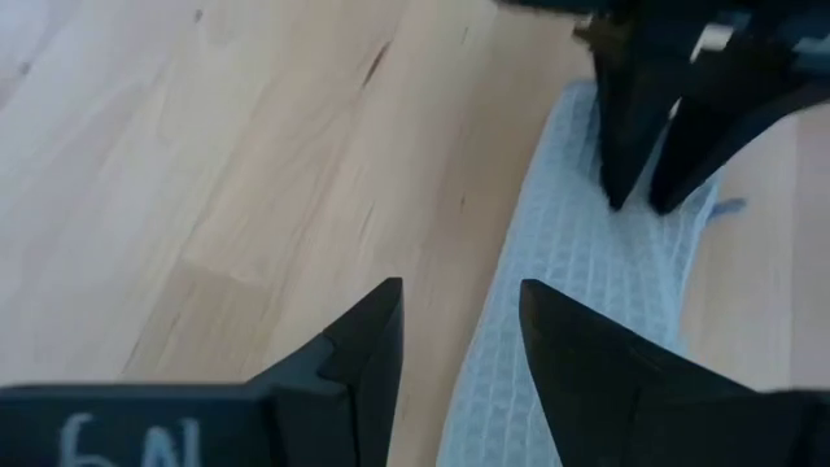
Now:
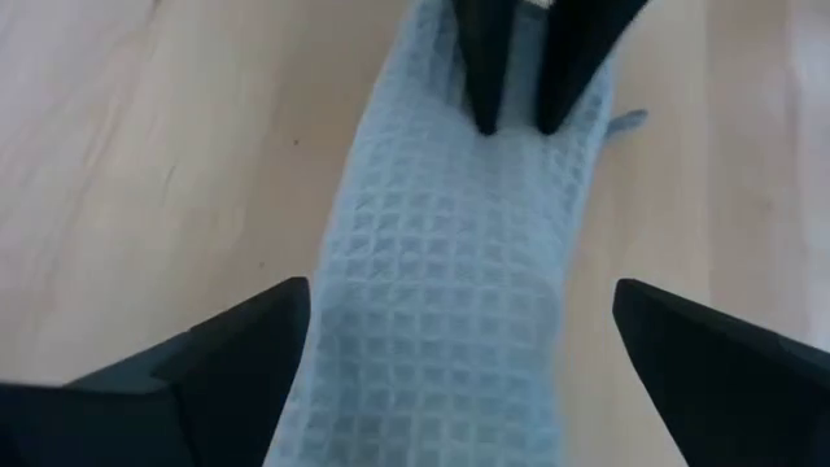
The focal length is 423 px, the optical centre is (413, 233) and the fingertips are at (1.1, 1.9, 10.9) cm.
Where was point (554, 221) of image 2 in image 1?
[668, 287]
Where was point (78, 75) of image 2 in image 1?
[310, 131]
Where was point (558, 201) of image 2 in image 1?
[669, 268]
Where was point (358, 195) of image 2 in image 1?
[520, 248]
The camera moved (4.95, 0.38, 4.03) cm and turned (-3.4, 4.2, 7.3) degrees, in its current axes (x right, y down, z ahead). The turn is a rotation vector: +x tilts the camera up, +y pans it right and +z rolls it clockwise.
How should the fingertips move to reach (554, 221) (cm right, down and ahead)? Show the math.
In image 1: (668, 287)
Lens distortion: small
Corrected for the turn = (668, 287) rotated by (3.4, -4.2, -7.3) degrees = (630, 231)
Parallax in x = 630 - 554 = 76 px
Pixels from centre = 630 - 413 = 217 px
Depth = (focal length * move right - pixels from centre * move ahead) / parallax = (423 * 4.95 - 217 * 4.03) / 76 = (2093.85 - 874.51) / 76 = 1219.34 / 76 = 16.0 cm
Right of the camera = (x - centre x) * depth / focal length = (554 - 413) * 16.0 / 423 = 5.3 cm
Down from the camera = (y - centre y) * depth / focal length = (221 - 233) * 16.0 / 423 = -0.5 cm
From the fingertips = (right, down, depth) - fingertips = (5.3, -0.5, 16.0) - (1.1, 1.9, 10.9) = (4.2, -2.4, 5.1) cm
Would the fingertips close on that exact spot? no
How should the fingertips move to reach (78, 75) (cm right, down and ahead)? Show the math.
In image 1: (310, 131)
Lens distortion: small
Corrected for the turn = (310, 131) rotated by (3.4, -4.2, -7.3) degrees = (260, 118)
Parallax in x = 260 - 78 = 182 px
Pixels from centre = 260 - 413 = -153 px
Depth = (focal length * move right - pixels from centre * move ahead) / parallax = (423 * 4.95 - (-153) * 4.03) / 182 = (2093.85 - (-616.59)) / 182 = 2710.44 / 182 = 14.9 cm
Right of the camera ~ -12.0 cm
Down from the camera ~ -5.6 cm
From the fingertips = (right, down, depth) - fingertips = (-12.0, -5.6, 14.9) - (1.1, 1.9, 10.9) = (-13.1, -7.5, 4.0) cm
Would the fingertips close on that exact spot? no
